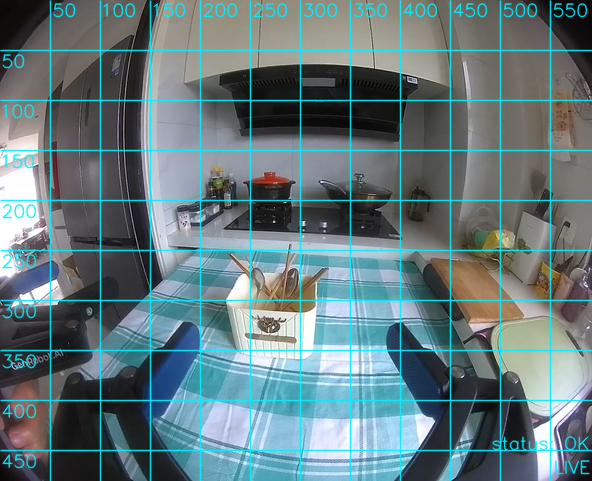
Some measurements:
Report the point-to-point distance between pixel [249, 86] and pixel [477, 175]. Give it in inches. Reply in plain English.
A straight line from pixel [249, 86] to pixel [477, 175] would be 43.8in long.
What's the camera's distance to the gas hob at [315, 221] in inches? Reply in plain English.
The gas hob at [315, 221] appears at a camera distance of 41.1in.
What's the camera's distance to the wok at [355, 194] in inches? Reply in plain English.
In this image, the depth of the wok at [355, 194] is roughly 35.3in.
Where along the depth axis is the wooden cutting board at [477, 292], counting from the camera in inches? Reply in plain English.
The camera sees the wooden cutting board at [477, 292] at a depth of 18.3in.
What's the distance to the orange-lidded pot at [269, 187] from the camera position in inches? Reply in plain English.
The orange-lidded pot at [269, 187] sits 39.5in from the camera.
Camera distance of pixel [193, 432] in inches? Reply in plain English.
Along the camera's viewing axis, pixel [193, 432] is 10.2in out.
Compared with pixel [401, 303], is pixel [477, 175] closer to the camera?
no
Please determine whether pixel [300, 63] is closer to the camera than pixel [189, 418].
no
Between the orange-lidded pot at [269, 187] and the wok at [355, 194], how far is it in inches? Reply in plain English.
In the real scene, the wok at [355, 194] and the orange-lidded pot at [269, 187] are separated by 15.1in, point to point.
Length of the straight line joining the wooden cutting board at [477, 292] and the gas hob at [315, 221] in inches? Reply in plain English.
The segment joining the wooden cutting board at [477, 292] and the gas hob at [315, 221] has a length of 29.6in.
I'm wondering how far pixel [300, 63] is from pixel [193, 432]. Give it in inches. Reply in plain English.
The distance from pixel [193, 432] to pixel [300, 63] is 47.4in.
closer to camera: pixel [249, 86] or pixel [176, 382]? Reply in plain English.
Weighing pixel [249, 86] against pixel [176, 382] for camera distance, the nearer is pixel [176, 382].
